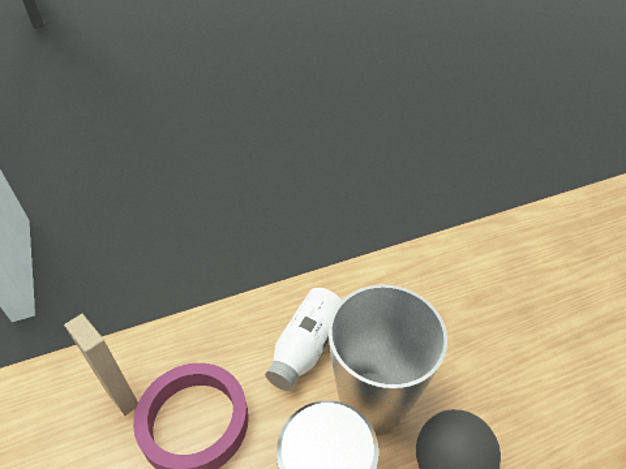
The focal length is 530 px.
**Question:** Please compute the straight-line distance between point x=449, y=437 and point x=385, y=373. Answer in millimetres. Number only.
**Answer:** 113

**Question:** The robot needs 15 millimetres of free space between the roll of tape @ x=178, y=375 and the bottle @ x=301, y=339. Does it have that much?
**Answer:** yep

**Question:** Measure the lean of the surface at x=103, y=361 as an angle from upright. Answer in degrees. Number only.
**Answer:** 0

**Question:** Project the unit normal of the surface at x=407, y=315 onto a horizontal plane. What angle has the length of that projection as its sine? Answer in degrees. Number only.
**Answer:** 84

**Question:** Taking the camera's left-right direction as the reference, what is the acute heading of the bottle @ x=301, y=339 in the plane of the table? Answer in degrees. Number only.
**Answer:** 62

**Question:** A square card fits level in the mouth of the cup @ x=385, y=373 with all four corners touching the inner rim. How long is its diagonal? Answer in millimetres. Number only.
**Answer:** 90

